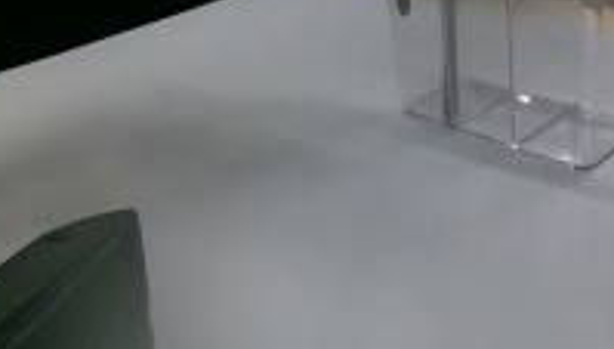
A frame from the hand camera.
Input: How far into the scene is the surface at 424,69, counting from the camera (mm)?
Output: 357
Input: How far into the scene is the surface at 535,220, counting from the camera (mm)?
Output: 274
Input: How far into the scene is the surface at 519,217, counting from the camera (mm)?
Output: 279
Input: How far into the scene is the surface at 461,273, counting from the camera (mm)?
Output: 255
